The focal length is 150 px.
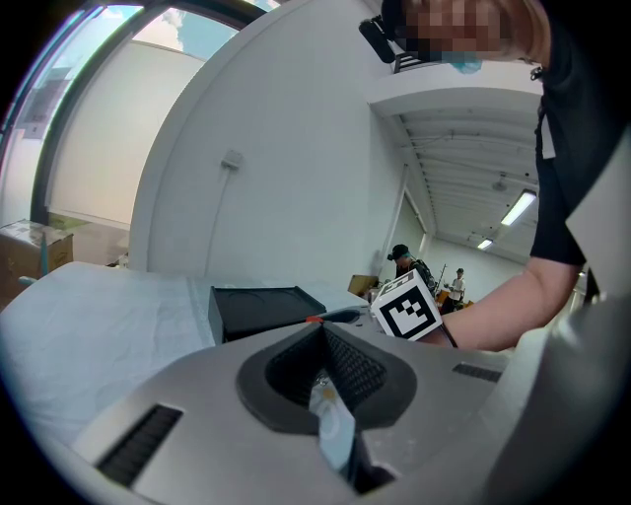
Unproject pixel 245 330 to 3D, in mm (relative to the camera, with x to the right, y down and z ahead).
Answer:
(-120, 132, 215)

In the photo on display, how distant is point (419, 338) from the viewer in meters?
0.146

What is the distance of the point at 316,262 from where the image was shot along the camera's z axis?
1.169m

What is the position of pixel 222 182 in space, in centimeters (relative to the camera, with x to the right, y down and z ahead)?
(-45.1, -32.4, 60.1)

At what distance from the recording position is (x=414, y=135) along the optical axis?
4.756ft

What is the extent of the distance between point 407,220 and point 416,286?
129.12 inches

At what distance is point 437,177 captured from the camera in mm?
2007

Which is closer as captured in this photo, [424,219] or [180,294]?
[180,294]

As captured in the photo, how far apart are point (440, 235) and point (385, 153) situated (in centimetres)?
443.2

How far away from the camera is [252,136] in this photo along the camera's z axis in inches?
24.14

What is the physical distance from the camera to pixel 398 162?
1687mm

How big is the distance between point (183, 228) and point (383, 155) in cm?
184.3

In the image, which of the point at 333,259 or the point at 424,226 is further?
the point at 424,226

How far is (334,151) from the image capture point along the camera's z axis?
3.184 feet

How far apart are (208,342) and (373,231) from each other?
5.564ft

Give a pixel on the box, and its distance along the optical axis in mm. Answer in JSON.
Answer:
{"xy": [261, 308], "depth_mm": 298}

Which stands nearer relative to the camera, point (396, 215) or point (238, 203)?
point (238, 203)

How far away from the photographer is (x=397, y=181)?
178.3 cm
